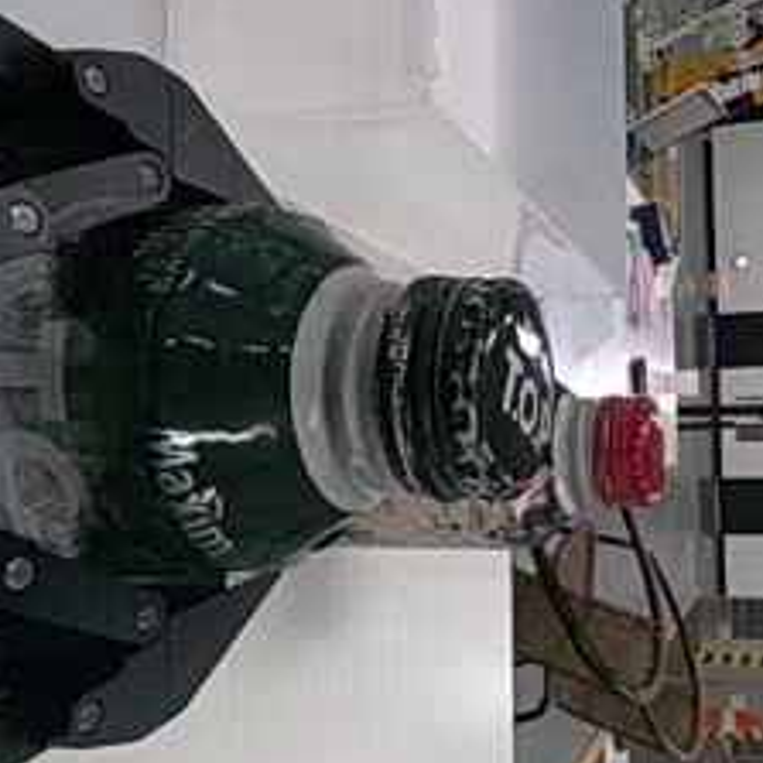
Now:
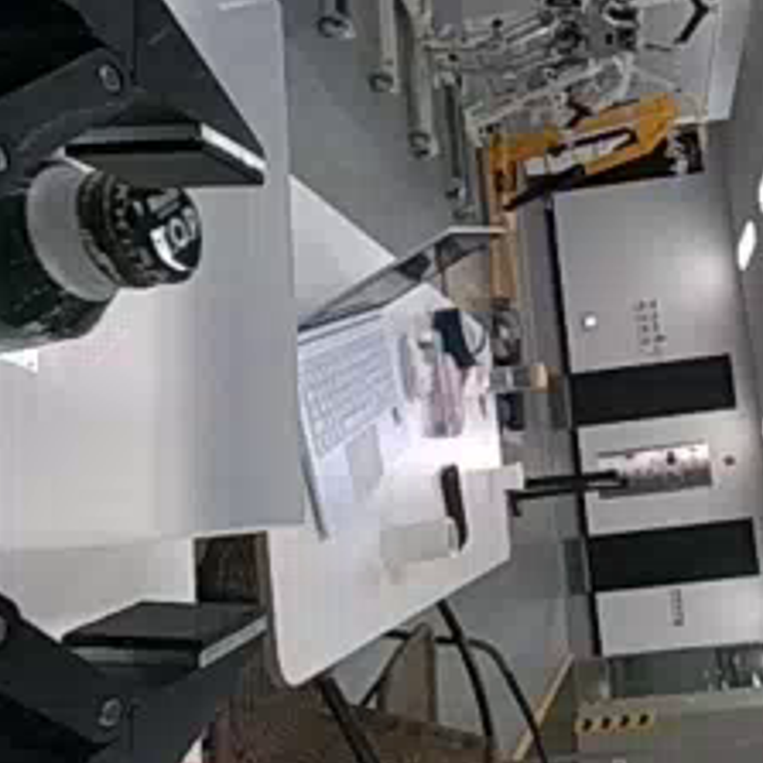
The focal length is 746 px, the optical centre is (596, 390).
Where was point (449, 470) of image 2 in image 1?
[639, 362]
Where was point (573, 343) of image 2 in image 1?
[721, 282]
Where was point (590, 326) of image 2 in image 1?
[740, 266]
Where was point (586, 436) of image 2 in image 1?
[728, 378]
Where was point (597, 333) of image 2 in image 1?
[747, 274]
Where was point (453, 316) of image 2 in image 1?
[650, 211]
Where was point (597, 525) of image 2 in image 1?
[731, 468]
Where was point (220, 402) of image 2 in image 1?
[552, 185]
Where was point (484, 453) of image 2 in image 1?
[663, 355]
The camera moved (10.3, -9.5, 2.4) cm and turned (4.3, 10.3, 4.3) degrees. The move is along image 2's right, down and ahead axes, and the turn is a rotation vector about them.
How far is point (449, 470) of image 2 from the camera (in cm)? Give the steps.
In image 1: (639, 362)
Lens distortion: small
Corrected for the turn = (639, 362) rotated by (-4.3, -10.3, -4.3) degrees = (504, 420)
Disparity in x = 504 − 449 = 55 px
Pixels from centre = 504 − 596 = -92 px
Depth = (focal length × move right − pixels from centre × move ahead) ÷ disparity = (746 × 10.3 − (-92) × 2.4) ÷ 55 = (7683.8 − (-220.8)) ÷ 55 = 7904.6 ÷ 55 = 143.7 cm
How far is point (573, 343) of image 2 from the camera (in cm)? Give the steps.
In image 1: (721, 282)
Lens distortion: small
Corrected for the turn = (721, 282) rotated by (-4.3, -10.3, -4.3) degrees = (579, 336)
Disparity in y = 336 − 343 = -7 px, too small to triangulate
Depth by eye ≈ 1002.0 cm
